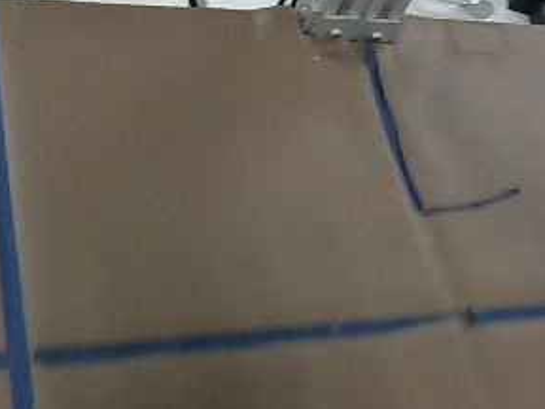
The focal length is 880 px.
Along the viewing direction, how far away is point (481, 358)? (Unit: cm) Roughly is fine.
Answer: 50cm.
